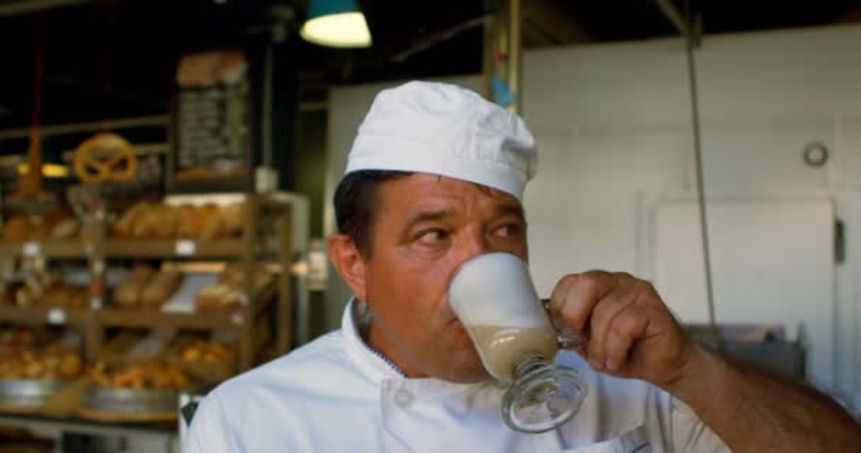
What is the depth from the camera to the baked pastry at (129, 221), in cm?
464.5
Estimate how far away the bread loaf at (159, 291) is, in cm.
460.2
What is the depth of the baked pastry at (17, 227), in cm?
508.2
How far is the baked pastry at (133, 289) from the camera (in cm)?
463.7
